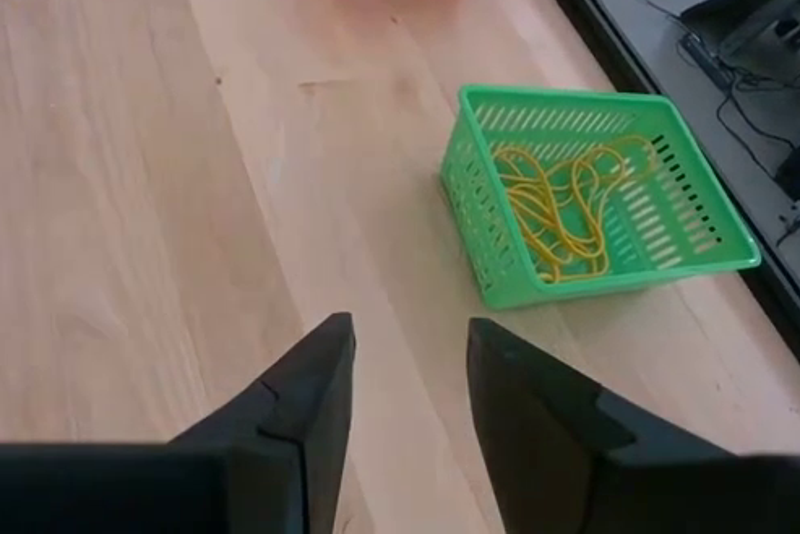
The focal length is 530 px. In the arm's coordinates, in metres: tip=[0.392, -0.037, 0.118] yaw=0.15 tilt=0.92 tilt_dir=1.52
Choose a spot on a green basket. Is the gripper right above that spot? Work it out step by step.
Green basket: pixel (589, 192)
Spot straight below the gripper: (311, 443)
Gap right in the image ~ 0.171 m
Gap up in the image ~ 0.160 m
Image right, in the arm's axes = (cos(yaw), sin(yaw)) = (cos(0.15), sin(0.15)) = (0.989, 0.149)
Image up, in the arm's axes = (-sin(yaw), cos(yaw)) = (-0.149, 0.989)
Move = gap right * image right + gap up * image up = 0.171 * (0.989, 0.149) + 0.160 * (-0.149, 0.989) = (0.145, 0.184) m
New position = tip + move = (0.392, -0.037) + (0.145, 0.184) = (0.537, 0.147) m
Distance to move = sqrt(0.145**2 + 0.184**2) = 0.234 m
Lined up (within 0.02 m)? 0.234 >= 0.02, so no
